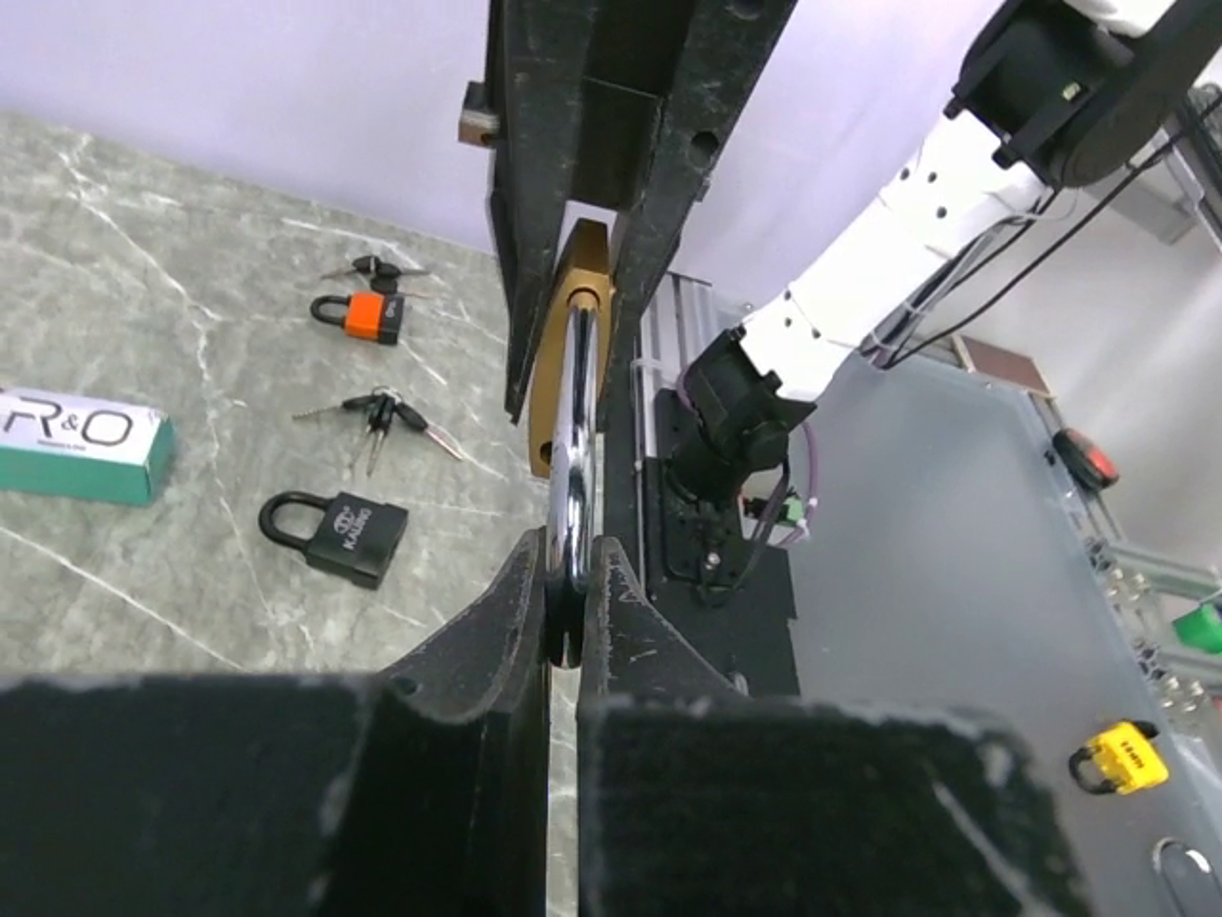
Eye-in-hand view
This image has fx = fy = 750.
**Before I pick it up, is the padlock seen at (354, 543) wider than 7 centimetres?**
no

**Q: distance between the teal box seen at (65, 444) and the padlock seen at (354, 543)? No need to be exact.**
They're about 17 centimetres apart.

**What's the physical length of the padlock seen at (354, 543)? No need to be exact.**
My estimate is 9 centimetres.

